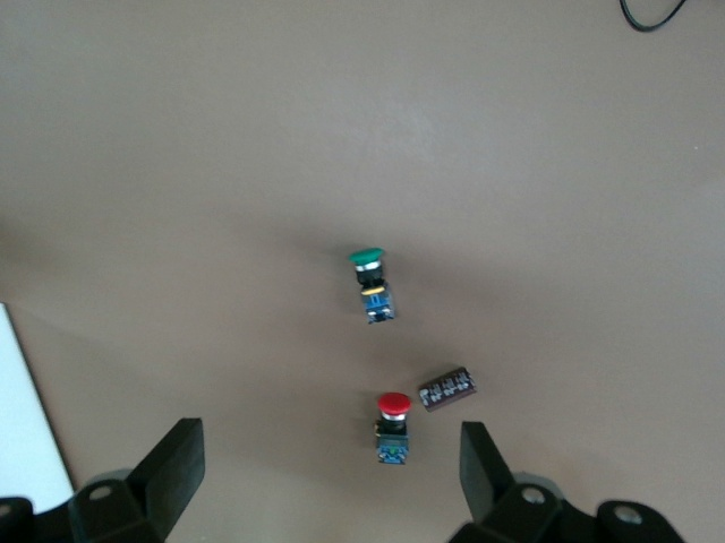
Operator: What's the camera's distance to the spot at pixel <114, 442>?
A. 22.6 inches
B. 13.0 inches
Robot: A. 22.6 inches
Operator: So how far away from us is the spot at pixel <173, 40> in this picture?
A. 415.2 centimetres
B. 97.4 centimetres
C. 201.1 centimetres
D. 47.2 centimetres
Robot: D. 47.2 centimetres
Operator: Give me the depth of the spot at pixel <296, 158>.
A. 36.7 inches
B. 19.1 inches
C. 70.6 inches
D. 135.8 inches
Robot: B. 19.1 inches
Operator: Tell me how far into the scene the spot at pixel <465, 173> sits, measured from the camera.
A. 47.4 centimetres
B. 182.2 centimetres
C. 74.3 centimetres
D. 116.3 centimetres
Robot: A. 47.4 centimetres
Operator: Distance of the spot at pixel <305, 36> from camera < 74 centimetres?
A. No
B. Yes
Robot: B. Yes
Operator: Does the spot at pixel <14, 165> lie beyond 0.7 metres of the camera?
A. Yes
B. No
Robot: B. No
